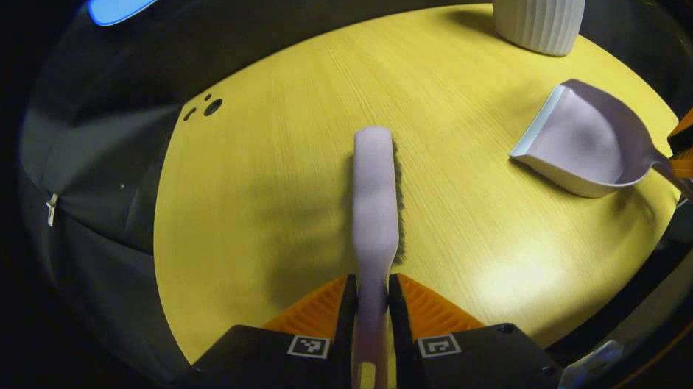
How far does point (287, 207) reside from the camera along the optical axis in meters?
0.240

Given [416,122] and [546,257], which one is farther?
[416,122]

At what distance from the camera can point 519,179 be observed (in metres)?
0.181

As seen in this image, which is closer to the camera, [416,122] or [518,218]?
[518,218]

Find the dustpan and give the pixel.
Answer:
[576, 141]

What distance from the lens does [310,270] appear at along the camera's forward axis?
0.205 metres

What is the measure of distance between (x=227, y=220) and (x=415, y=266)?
0.214 m

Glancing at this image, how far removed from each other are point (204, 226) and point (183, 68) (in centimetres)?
37.9

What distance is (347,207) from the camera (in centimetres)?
22.2

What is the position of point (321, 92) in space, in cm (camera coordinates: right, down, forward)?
(-3.9, -16.7, 31.1)

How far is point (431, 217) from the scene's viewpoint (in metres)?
0.195

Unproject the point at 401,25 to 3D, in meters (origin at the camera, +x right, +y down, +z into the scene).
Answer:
(0.107, -0.394, 0.357)

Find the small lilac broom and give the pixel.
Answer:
[373,190]

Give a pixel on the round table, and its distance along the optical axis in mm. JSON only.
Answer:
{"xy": [264, 198], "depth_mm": 254}

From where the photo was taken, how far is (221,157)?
309 millimetres

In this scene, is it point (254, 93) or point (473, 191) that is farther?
point (254, 93)

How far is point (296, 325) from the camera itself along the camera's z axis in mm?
92

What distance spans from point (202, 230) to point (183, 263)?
0.215 feet

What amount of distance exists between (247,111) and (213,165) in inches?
4.65

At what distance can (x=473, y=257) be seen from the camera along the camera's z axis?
0.554 feet
